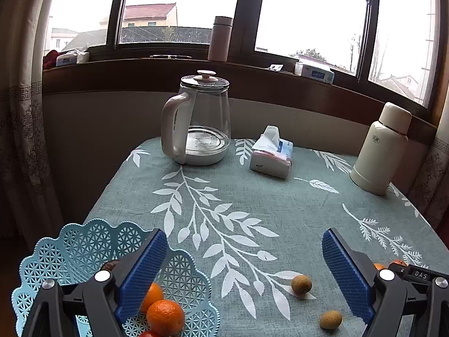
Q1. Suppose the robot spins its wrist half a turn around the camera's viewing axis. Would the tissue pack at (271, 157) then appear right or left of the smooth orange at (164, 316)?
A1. Left

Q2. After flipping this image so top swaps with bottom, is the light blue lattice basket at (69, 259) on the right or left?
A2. Left

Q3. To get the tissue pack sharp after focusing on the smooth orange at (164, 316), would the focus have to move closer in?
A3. No

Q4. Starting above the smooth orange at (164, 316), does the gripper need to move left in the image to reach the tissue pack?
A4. No

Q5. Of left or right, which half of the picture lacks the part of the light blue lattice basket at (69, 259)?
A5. Right

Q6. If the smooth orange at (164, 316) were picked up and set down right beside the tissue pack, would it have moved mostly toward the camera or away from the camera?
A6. Away from the camera

